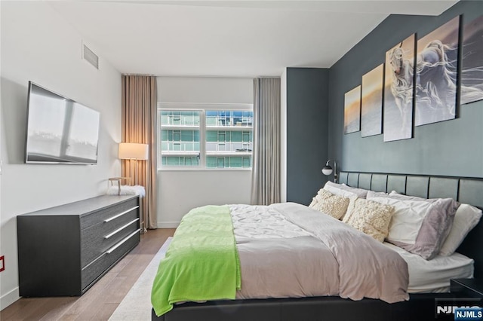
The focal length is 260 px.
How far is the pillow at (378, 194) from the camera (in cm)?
255.2
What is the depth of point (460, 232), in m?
1.754
